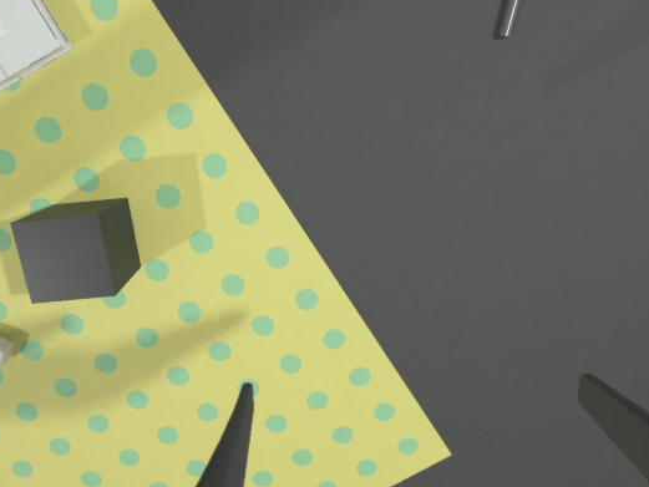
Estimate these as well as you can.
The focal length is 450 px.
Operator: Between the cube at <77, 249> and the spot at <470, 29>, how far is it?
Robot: 8.6 inches
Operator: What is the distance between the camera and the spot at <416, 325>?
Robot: 10.8 inches
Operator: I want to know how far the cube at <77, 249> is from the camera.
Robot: 8.0 inches
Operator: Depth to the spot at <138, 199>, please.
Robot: 9.4 inches
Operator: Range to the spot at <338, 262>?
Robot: 10.2 inches
